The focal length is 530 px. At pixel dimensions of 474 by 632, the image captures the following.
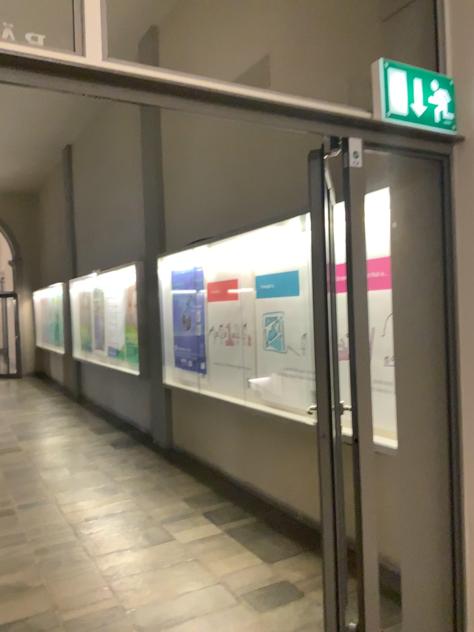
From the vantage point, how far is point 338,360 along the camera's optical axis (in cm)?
235

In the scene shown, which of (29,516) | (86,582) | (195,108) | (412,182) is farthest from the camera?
(29,516)

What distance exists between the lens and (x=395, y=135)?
1809 millimetres

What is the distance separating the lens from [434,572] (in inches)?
83.5

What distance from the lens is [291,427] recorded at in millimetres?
3877

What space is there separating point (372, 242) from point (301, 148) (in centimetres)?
121

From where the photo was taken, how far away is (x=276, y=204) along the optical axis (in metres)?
3.99

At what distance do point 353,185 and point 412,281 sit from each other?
0.59 m

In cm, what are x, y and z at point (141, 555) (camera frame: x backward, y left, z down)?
(-337, 61, 157)

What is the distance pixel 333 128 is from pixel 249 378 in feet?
9.68

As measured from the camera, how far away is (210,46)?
4.97 m

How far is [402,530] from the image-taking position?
7.36 feet

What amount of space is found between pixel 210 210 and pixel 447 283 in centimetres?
321

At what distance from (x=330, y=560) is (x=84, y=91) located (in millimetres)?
1656

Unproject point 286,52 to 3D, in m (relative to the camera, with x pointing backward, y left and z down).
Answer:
(-3.85, -0.37, -1.88)

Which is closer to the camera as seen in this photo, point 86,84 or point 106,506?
point 86,84

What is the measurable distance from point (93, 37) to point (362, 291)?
1.04 m

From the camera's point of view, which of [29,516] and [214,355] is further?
[214,355]

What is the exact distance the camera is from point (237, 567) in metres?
3.16

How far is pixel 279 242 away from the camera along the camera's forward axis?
155 inches

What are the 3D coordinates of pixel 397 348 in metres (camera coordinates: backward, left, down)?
(-2.24, -0.68, 0.17)

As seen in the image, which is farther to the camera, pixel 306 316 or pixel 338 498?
pixel 306 316

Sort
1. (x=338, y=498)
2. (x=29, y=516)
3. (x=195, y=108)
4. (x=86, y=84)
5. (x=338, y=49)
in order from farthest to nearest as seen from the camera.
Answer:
(x=29, y=516) → (x=338, y=49) → (x=338, y=498) → (x=195, y=108) → (x=86, y=84)
